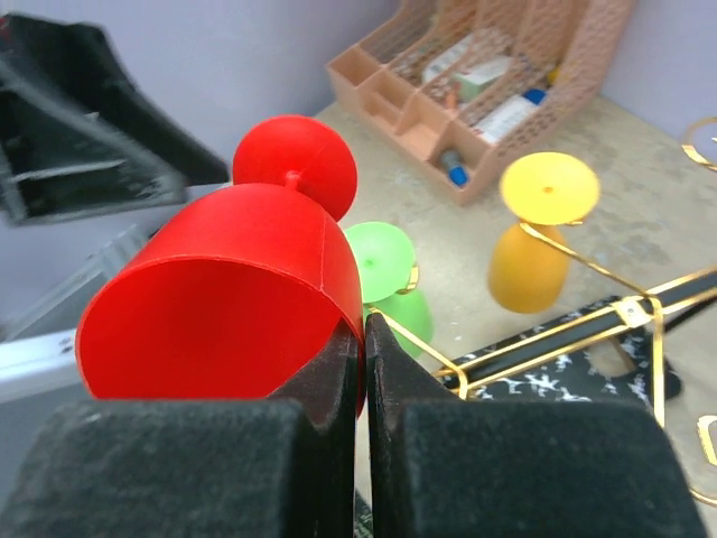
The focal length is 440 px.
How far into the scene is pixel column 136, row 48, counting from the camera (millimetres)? 582
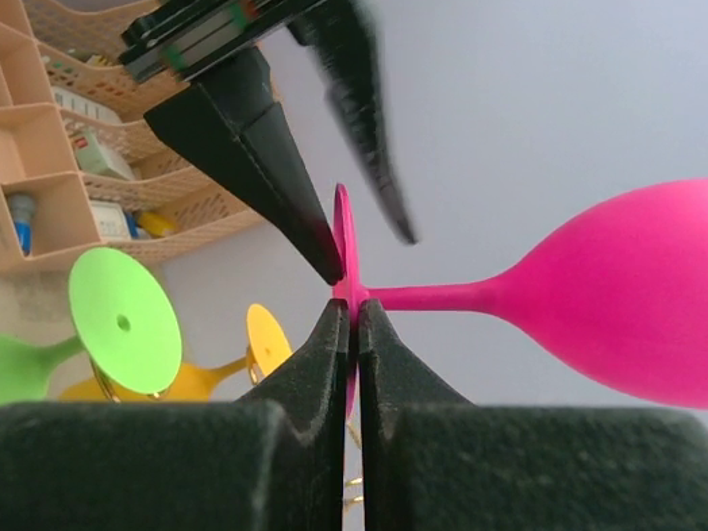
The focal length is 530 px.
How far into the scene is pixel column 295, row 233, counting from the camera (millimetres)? 178
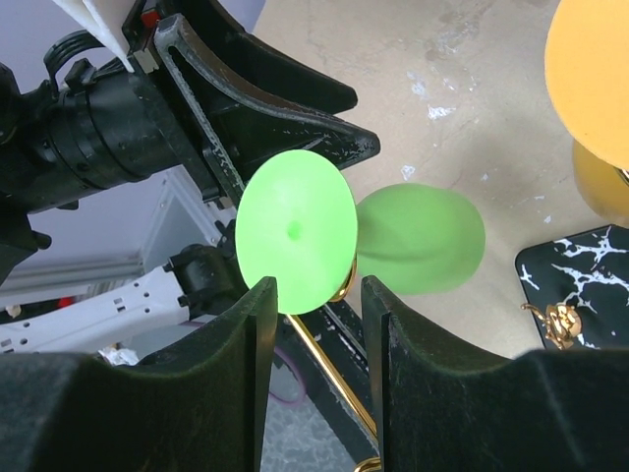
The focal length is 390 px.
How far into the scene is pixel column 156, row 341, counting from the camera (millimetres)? 792
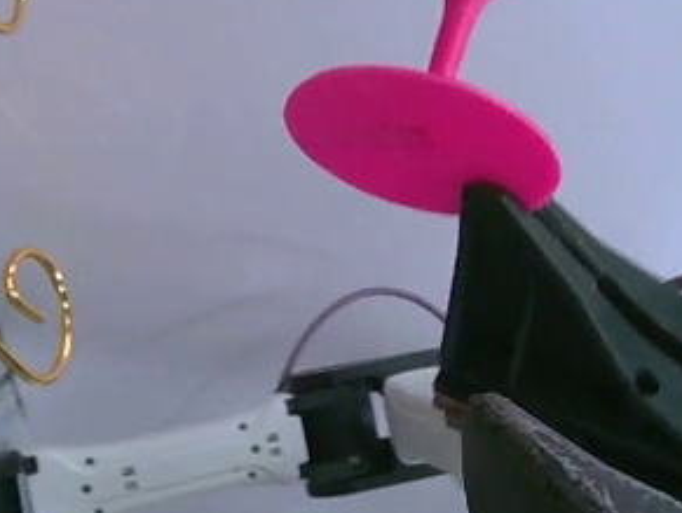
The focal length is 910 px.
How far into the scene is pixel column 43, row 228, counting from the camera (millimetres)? 865
